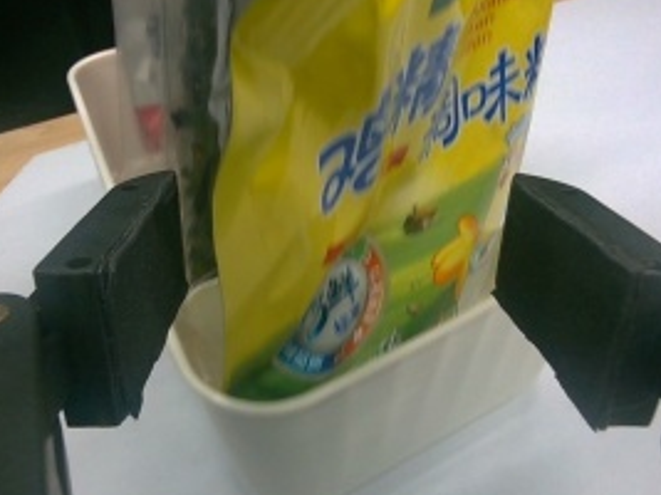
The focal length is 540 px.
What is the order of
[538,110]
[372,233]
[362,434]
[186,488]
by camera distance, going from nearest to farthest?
1. [372,233]
2. [362,434]
3. [186,488]
4. [538,110]

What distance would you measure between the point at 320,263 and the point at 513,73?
0.243ft

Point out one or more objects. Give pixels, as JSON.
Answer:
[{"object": "pouch", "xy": [380, 149]}]

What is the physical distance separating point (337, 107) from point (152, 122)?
0.508 feet

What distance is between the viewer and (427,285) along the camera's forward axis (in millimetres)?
163

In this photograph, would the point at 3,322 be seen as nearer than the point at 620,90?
Yes

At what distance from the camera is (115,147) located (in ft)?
0.905

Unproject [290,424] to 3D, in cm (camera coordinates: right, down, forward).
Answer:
(-1.1, 4.7, 14.4)

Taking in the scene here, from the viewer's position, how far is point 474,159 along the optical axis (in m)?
0.152

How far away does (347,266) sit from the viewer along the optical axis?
14.3 cm

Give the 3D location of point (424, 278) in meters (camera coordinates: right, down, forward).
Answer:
(0.028, 0.009, 0.161)

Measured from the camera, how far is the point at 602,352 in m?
0.083

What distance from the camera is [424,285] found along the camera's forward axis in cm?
16.2

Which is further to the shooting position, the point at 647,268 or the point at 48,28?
the point at 48,28

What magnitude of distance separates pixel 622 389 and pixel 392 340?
8.7cm

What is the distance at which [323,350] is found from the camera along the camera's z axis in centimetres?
15.0

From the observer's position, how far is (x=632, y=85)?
41.8 cm
